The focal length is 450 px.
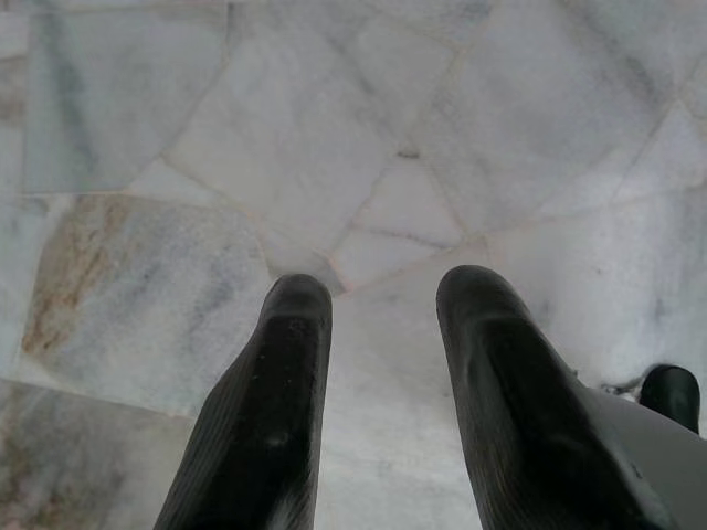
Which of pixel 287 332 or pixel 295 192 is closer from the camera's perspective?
pixel 287 332

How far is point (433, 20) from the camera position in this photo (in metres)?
0.693

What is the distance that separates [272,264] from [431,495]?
0.411 meters

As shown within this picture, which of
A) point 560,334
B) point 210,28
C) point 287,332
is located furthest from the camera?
point 210,28

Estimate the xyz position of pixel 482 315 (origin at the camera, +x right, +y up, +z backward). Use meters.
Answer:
(0.022, -0.009, -0.078)

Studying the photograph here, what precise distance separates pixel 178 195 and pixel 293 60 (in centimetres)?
28.4

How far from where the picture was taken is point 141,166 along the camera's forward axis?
726 millimetres

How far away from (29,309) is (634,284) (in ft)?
3.090

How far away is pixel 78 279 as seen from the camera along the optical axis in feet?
2.370

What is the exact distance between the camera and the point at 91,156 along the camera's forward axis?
0.740m

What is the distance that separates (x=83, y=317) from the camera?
71.7cm

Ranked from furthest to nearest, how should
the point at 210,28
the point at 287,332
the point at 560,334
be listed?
the point at 210,28, the point at 560,334, the point at 287,332

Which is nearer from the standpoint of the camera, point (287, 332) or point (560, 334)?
point (287, 332)

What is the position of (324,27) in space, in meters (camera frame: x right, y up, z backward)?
(-0.052, 0.378, -0.710)

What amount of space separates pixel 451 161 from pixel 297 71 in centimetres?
28.3

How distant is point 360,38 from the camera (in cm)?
70.1

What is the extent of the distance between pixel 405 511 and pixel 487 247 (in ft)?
1.316

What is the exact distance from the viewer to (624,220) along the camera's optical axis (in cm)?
64.3

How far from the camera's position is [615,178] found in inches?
25.54

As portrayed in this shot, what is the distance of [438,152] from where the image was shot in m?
0.674

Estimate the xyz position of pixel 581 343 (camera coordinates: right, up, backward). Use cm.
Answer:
(32.2, -11.5, -63.6)

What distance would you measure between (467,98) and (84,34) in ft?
2.238

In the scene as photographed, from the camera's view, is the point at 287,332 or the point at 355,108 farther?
the point at 355,108
